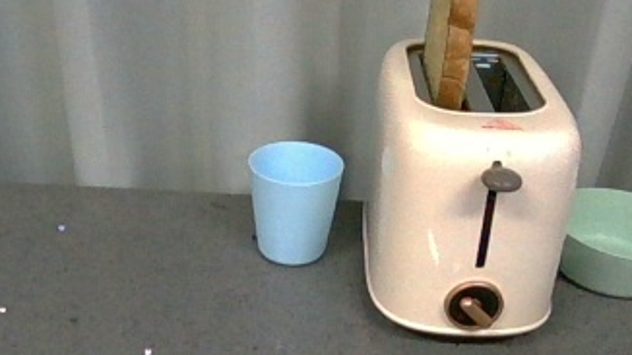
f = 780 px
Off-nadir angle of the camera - 64 deg
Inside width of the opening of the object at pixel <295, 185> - 74 mm
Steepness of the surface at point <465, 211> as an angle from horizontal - 89 deg
